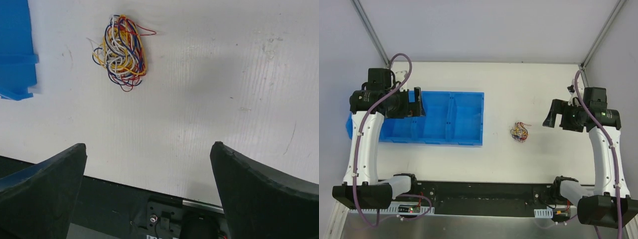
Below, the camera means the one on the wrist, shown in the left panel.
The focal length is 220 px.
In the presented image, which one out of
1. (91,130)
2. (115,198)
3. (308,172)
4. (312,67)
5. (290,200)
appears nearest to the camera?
(290,200)

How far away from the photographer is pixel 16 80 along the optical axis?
349mm

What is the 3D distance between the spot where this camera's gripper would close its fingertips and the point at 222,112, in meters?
0.195

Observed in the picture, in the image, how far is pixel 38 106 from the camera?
1.346ft

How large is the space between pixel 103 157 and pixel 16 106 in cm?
21.5

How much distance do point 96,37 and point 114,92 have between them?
0.092 meters

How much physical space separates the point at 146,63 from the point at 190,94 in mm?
81

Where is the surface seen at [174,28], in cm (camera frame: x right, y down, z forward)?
(2.1, -12.7, 30.2)

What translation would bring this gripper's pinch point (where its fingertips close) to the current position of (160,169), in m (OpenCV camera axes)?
(0.009, 0.068, 0.222)

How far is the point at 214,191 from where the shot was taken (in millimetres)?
353

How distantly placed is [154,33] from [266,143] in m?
0.224

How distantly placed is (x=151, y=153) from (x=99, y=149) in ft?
0.334

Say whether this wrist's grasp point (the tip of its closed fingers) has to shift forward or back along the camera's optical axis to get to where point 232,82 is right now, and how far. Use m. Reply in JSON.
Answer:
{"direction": "forward", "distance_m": 0.151}

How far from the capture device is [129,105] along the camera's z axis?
1.160 feet

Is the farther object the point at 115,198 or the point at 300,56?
the point at 115,198

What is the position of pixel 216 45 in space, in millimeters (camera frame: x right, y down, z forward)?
(76, -100, 293)

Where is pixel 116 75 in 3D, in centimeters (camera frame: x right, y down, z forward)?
(-6.9, -6.8, 33.4)

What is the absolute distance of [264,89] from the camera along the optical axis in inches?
11.47

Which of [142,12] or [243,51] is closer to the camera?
[243,51]

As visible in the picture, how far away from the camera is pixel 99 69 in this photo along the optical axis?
0.351 meters

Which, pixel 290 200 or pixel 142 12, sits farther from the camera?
pixel 142 12

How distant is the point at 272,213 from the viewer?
77 millimetres

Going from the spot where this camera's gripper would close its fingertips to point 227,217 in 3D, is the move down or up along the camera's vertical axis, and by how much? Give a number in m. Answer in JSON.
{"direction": "down", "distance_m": 0.036}

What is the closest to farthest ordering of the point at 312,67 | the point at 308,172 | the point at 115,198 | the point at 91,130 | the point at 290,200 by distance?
the point at 290,200 → the point at 312,67 → the point at 308,172 → the point at 91,130 → the point at 115,198

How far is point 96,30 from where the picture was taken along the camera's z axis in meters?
0.335

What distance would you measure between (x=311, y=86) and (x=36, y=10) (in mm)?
433

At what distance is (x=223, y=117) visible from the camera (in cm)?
31.7
